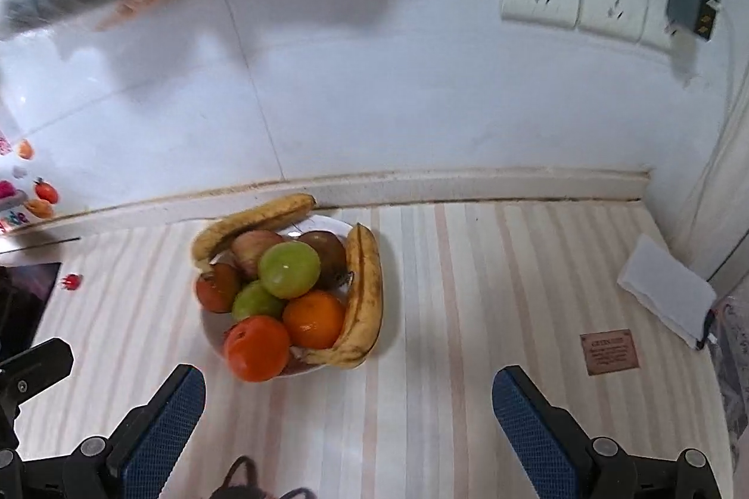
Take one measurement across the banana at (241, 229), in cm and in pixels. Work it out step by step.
Real size: about 15.1 cm
Endpoints: (191, 257), (307, 194)
Apparent size = sqrt((307 - 191)^2 + (257 - 194)^2) = 132 px
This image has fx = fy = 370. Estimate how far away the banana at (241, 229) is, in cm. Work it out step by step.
Depth = focal length * real size / apparent size = 370 * 15.1 / 132 = 42.3 cm
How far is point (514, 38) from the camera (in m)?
0.29
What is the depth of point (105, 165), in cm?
44.9
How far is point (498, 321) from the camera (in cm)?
36.6
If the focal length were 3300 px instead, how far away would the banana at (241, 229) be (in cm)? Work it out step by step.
Depth = focal length * real size / apparent size = 3300 * 15.1 / 132 = 377.5 cm
